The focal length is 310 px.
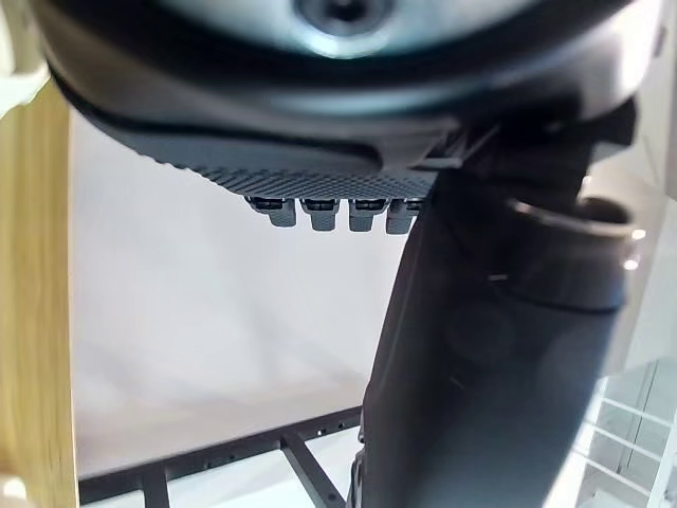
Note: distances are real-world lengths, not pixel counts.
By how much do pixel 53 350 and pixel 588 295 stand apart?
14.82 inches

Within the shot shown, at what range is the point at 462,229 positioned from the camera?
0.160 ft

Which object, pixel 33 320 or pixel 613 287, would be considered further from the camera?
pixel 33 320

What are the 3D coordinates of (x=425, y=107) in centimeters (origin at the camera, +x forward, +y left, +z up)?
(4.3, -1.0, 2.2)

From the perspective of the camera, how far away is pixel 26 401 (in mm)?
265

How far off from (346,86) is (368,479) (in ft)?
0.221

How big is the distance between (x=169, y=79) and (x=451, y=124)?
0.039m

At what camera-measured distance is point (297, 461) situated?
448 mm

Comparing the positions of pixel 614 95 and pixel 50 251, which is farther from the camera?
pixel 50 251

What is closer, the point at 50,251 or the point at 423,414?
the point at 423,414

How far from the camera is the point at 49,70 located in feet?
0.165

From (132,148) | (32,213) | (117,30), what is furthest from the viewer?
(32,213)

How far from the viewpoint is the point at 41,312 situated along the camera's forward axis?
0.262 meters

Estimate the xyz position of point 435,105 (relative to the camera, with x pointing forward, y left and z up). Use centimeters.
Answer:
(4.3, -1.1, 2.2)

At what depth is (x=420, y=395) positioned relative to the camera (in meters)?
0.048

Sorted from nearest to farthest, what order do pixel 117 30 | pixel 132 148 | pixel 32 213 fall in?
pixel 117 30 → pixel 132 148 → pixel 32 213

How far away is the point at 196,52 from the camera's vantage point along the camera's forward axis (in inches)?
1.49

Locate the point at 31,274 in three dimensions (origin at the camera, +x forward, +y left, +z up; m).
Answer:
(0.254, 0.261, -0.005)

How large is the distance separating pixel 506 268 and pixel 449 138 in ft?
0.071

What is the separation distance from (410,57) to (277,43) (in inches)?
0.65

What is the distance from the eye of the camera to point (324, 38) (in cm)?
3.9

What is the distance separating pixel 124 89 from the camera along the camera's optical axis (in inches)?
1.78

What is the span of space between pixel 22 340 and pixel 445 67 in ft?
1.210
